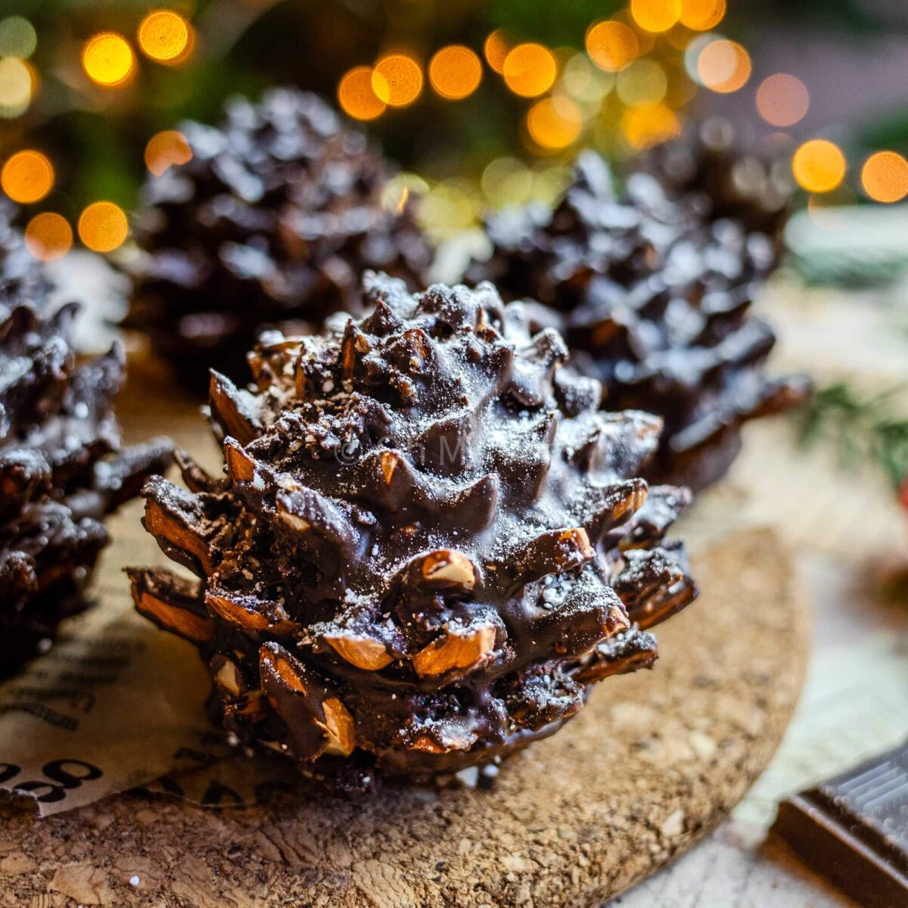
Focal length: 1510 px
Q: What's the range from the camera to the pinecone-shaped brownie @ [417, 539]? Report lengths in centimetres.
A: Looks like 20.0 centimetres.
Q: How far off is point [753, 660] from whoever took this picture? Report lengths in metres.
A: Close to 0.230 metres.
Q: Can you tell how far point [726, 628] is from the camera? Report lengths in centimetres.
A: Around 23.5 centimetres.
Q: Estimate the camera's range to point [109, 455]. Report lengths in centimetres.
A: Point [109, 455] sits about 22.2 centimetres away.
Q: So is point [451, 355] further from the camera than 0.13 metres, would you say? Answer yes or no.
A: Yes.
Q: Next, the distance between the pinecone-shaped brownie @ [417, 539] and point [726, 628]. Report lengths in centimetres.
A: Just about 6.1 centimetres.
